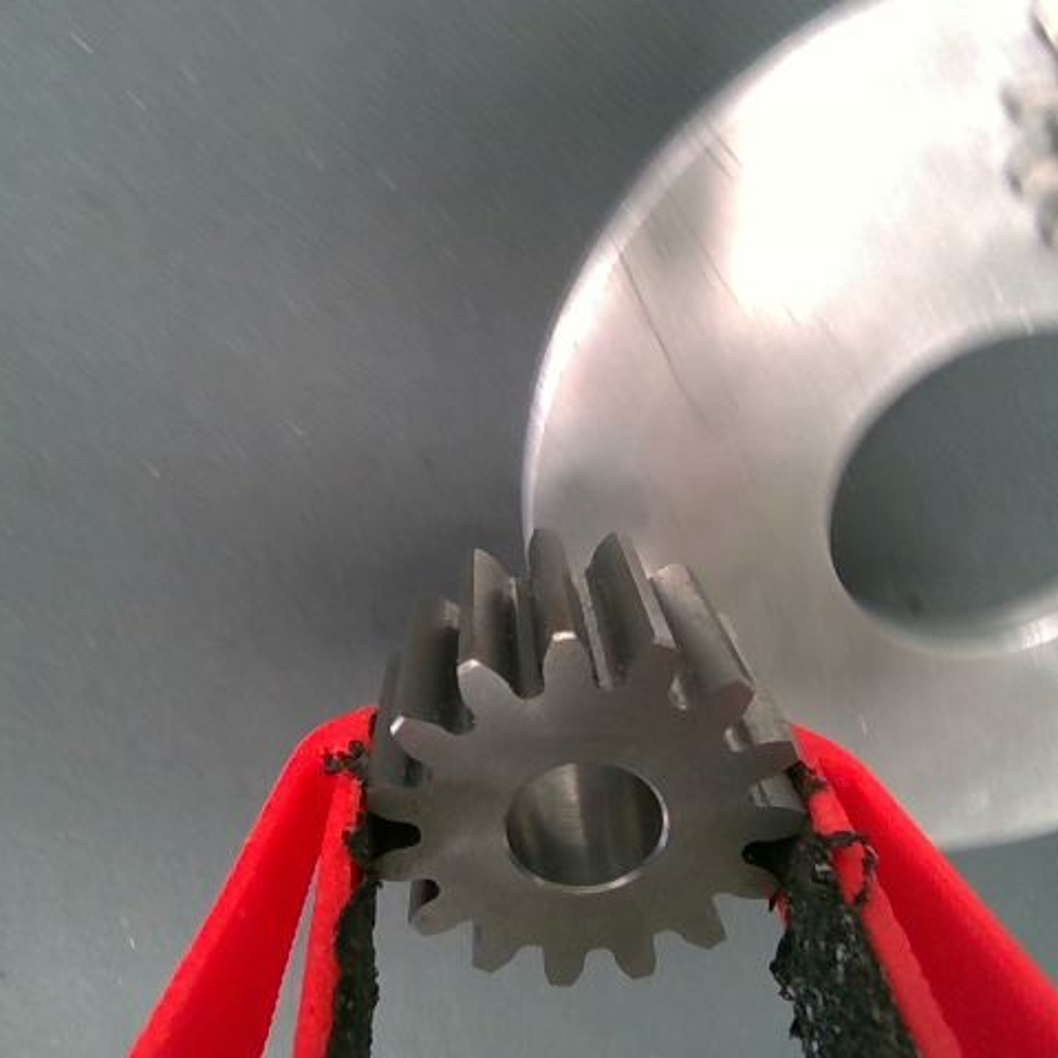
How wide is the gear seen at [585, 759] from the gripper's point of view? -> Somewhere near 0.039 meters.
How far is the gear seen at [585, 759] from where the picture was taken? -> The camera is 0.077 meters from the gear seen at [585, 759].
